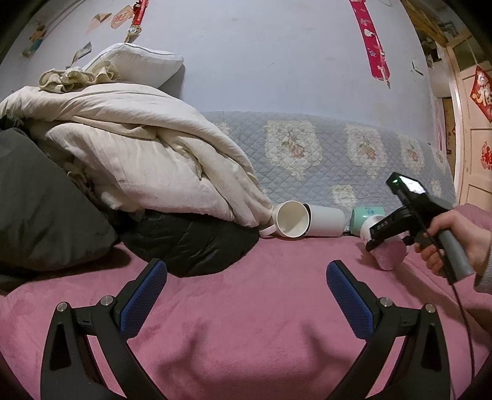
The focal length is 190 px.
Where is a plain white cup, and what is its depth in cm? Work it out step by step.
Location: (289, 215)
Endpoints: (284, 236), (285, 202)
Size in the image = √((285 - 284)² + (236 - 202)²) = 34 px
True size ≈ 7.6 cm
Distance from the camera = focal length · true size / size in the image = 190 · 7.6 / 34 = 42.5 cm
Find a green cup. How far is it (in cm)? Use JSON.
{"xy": [361, 214], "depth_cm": 42.8}
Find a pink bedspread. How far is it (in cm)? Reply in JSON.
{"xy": [262, 328], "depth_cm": 17.0}
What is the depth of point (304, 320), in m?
0.180
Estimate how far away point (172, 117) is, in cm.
27.4
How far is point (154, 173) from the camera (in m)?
0.239
